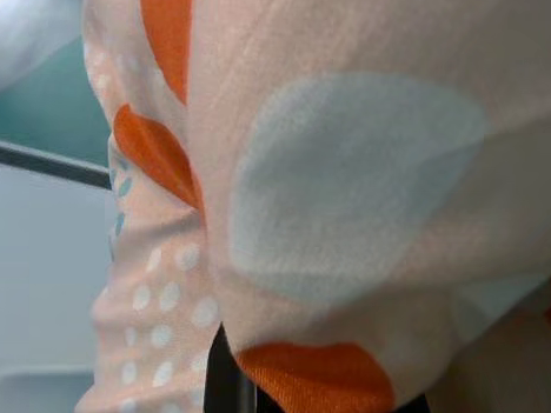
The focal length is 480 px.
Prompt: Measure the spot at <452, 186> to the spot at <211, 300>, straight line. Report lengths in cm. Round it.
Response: Close to 8 centimetres.

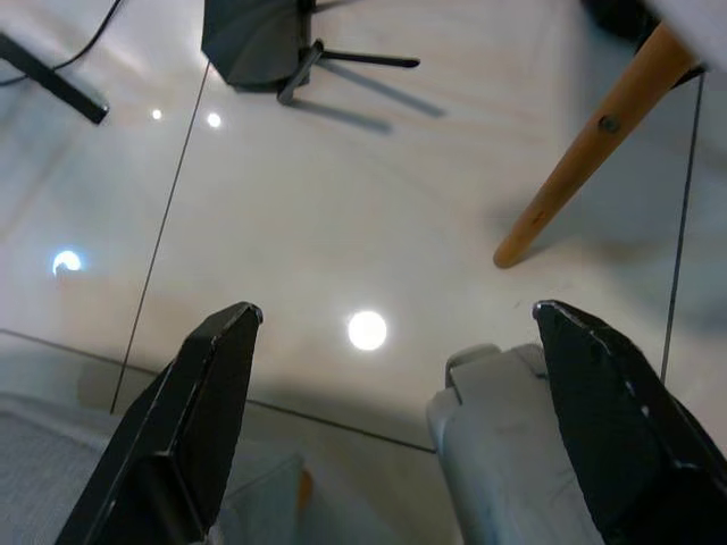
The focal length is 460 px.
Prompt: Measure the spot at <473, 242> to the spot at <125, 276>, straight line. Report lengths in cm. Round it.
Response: Close to 48 centimetres.

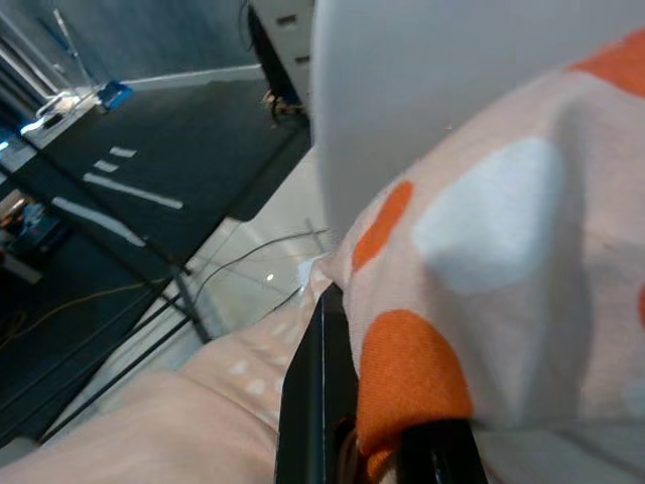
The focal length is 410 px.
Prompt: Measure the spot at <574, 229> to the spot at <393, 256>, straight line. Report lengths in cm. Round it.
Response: Close to 3 centimetres.

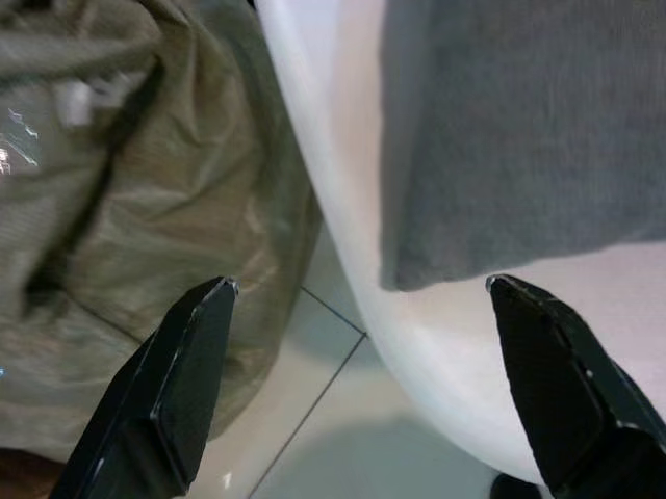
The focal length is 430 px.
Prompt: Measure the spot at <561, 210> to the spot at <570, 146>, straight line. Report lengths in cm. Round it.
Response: Close to 3 centimetres.

